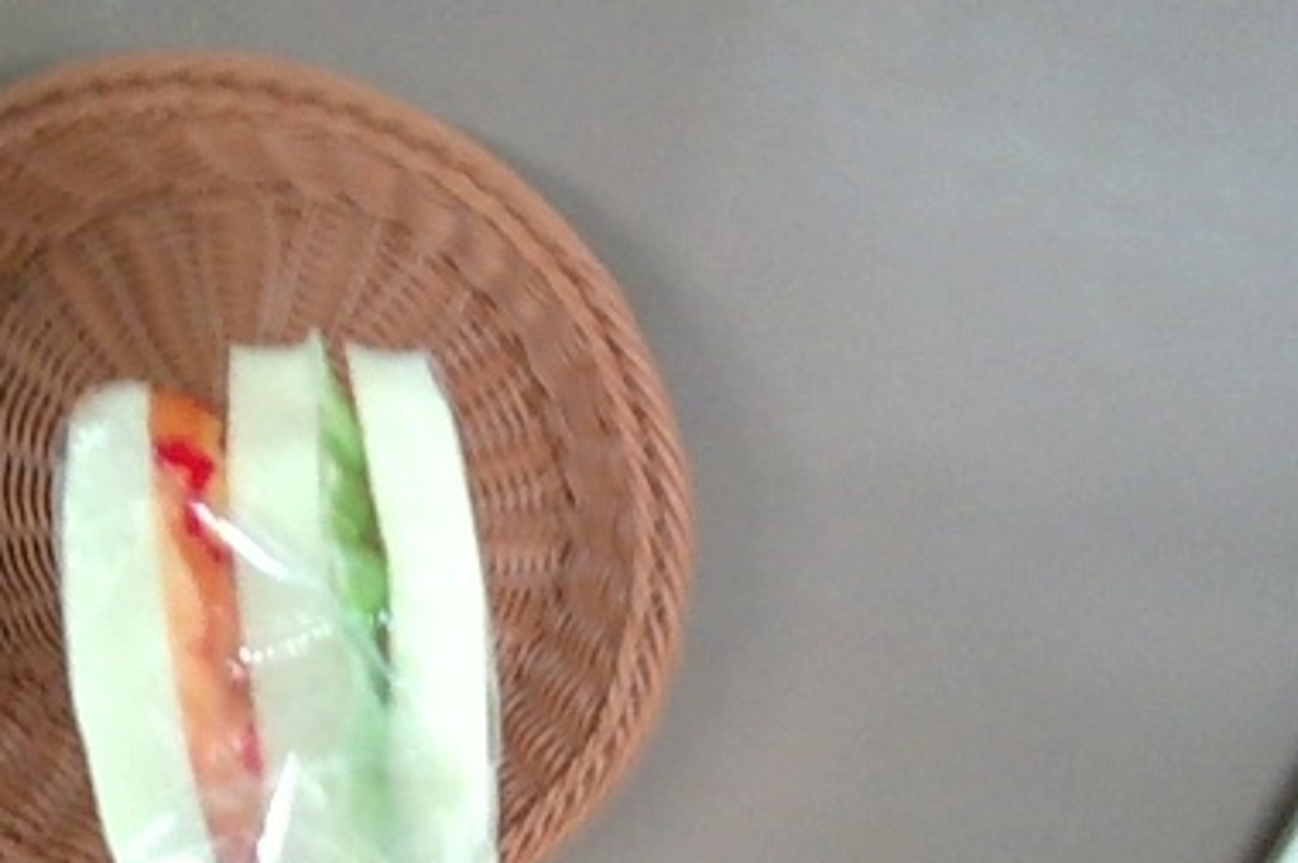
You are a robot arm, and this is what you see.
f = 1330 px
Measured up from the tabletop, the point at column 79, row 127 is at 1.8 in.
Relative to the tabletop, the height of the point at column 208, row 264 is 0.6 in.
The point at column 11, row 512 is 0.6 in above the tabletop.
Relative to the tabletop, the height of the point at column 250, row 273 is 0.6 in.
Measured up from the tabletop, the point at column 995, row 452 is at 0.0 in.
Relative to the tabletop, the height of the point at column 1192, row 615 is 0.0 in.
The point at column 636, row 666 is 2.3 in above the tabletop.
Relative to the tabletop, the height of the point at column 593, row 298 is 2.1 in.
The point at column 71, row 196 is 1.0 in above the tabletop.
